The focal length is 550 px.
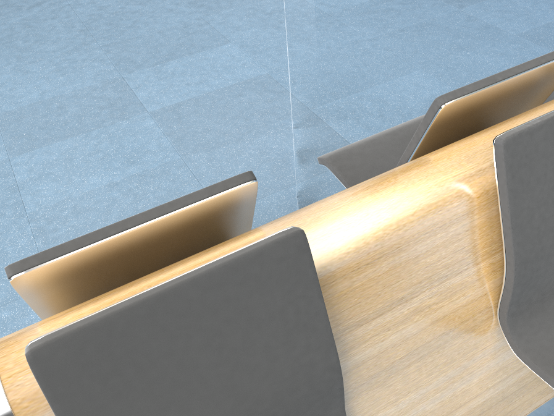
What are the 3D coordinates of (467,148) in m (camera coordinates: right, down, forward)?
(0.45, -0.14, 1.28)

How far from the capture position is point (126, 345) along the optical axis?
88 centimetres

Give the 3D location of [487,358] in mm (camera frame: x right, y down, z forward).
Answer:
(544, 389, 1398)

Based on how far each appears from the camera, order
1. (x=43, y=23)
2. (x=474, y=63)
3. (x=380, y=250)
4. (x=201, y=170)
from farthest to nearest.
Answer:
(x=43, y=23) > (x=474, y=63) > (x=201, y=170) > (x=380, y=250)

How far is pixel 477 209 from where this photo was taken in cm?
123

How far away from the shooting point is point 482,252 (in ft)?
4.19

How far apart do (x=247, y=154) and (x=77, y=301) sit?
1.60 m

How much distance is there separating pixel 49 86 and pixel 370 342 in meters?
2.82

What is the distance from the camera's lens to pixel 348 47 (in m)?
3.41

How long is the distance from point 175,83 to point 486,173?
2362mm

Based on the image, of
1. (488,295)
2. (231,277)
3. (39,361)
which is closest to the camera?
(39,361)

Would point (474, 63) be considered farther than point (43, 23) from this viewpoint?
No

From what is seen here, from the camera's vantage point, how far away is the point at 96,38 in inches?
149

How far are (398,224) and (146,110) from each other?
7.20 feet

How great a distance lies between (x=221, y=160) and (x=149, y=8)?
203cm

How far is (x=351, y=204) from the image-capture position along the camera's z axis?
1168 millimetres

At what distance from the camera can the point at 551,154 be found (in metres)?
1.19

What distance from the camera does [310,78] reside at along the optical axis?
3160mm

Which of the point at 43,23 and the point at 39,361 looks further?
the point at 43,23

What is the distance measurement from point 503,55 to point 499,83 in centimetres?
214

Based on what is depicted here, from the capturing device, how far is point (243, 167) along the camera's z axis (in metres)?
2.59

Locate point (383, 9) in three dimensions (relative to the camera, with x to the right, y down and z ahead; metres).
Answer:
(0.73, -1.37, 3.80)

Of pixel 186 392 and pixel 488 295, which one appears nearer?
pixel 186 392
